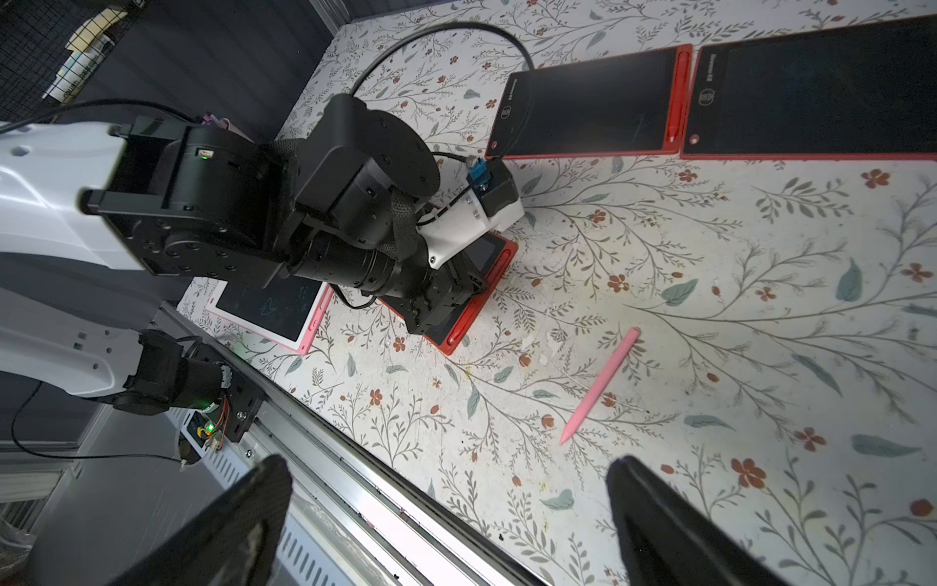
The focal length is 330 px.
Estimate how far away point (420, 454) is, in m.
0.341
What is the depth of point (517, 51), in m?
0.490
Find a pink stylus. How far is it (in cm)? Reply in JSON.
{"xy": [632, 334], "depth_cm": 29.8}
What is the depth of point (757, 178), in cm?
30.1
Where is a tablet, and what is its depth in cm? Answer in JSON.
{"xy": [827, 94], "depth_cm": 29.7}
